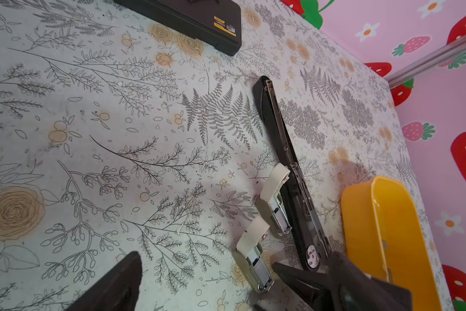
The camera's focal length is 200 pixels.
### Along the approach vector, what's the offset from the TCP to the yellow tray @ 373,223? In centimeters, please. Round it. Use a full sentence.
The approach-axis offset between the TCP and the yellow tray @ 373,223 is 16cm.

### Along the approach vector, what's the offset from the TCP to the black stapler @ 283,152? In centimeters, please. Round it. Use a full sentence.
The approach-axis offset between the TCP and the black stapler @ 283,152 is 21cm.

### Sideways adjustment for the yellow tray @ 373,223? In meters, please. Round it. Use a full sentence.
The lateral move that lines the hand up with the yellow tray @ 373,223 is 0.22m right.

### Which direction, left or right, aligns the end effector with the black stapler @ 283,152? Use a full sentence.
To bring the tool in line with the black stapler @ 283,152, nudge it right.

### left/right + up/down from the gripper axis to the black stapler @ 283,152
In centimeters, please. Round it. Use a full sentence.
To center the black stapler @ 283,152 on the tool axis, the gripper moves 7cm right and 5cm down.

